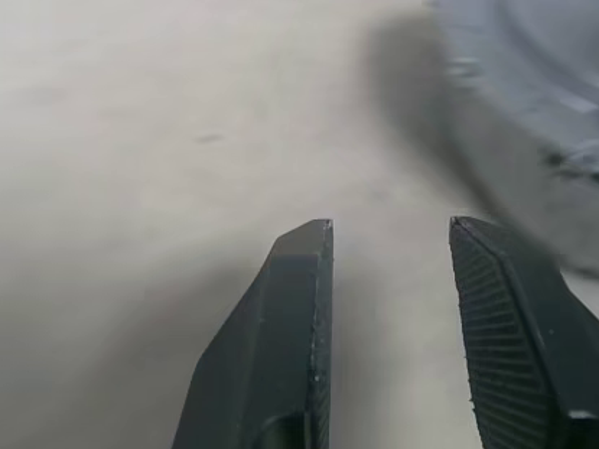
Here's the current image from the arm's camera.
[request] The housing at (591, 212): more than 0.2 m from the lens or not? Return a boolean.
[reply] False
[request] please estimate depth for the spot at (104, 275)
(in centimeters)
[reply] About 11.8 cm
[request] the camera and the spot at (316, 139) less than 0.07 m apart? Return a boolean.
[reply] False
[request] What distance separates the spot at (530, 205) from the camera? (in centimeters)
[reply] About 13.2 cm
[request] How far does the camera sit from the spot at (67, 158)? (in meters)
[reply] About 0.132 m
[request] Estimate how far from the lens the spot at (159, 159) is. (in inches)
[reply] About 5.4 in
